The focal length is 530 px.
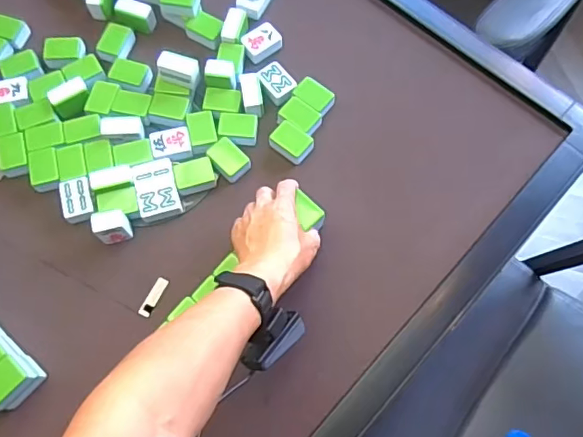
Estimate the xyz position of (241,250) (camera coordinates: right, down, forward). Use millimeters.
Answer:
(-55, 36, 582)

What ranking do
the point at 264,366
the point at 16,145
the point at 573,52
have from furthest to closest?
the point at 573,52, the point at 16,145, the point at 264,366

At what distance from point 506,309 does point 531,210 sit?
0.274m

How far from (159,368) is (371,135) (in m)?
0.490

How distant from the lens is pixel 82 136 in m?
0.704

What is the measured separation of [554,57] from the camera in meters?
1.535

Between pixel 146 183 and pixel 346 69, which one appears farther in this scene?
pixel 346 69

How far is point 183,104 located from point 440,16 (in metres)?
0.409

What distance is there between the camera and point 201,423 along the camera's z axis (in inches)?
16.21

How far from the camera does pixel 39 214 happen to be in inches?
27.35

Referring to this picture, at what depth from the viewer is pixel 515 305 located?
2.965ft

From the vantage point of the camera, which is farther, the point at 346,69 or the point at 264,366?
the point at 346,69

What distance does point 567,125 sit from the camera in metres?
0.723

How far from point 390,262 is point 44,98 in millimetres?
525

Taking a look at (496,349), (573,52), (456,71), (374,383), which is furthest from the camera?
(573,52)

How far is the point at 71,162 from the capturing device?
0.696 meters

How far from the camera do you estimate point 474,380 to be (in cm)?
87.5

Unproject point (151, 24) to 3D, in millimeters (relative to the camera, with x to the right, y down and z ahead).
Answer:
(-205, -284, 773)

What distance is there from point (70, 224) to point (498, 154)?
584 millimetres

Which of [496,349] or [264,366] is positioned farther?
[496,349]

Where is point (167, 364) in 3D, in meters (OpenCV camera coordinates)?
(-0.092, 0.109, 0.394)

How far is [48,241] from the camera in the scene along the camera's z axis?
688 mm

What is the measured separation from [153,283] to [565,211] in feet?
3.927
